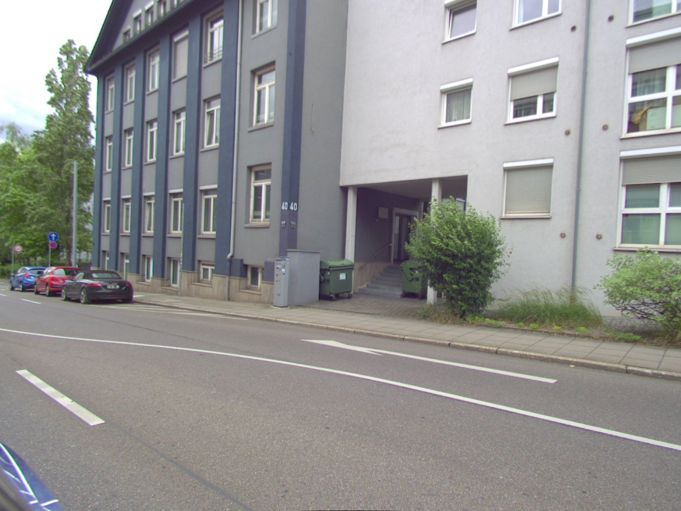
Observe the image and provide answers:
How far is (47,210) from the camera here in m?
35.3

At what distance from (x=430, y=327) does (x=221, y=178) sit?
11658 mm

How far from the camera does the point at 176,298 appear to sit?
19.7 m

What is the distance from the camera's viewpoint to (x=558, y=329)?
9.22 m

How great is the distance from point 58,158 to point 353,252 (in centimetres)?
3192

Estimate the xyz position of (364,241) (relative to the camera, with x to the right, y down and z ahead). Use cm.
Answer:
(107, -58, 1836)

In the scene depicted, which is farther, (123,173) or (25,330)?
(123,173)

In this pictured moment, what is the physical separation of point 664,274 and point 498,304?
4896mm

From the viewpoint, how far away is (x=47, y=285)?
2104cm

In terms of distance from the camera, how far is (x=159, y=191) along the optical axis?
21705 mm

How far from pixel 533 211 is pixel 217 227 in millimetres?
14332

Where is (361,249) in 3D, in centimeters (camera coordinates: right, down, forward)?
(94, -26, 1829)

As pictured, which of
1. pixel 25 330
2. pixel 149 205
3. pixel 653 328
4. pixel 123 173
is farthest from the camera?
pixel 123 173

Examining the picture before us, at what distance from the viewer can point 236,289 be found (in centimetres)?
1699

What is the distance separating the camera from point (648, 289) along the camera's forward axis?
794 centimetres

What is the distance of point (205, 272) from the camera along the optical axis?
19781 mm

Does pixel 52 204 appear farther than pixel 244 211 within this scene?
Yes

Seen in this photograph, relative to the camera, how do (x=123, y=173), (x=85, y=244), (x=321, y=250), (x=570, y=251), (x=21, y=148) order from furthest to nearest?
(x=21, y=148) > (x=85, y=244) > (x=123, y=173) > (x=321, y=250) > (x=570, y=251)

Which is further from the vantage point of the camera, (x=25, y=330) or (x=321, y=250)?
(x=321, y=250)

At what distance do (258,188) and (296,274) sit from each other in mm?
5482

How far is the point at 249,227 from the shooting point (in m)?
16.8

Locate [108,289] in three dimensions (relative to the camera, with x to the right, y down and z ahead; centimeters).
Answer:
(-918, 132, 1706)

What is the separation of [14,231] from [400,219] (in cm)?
3904
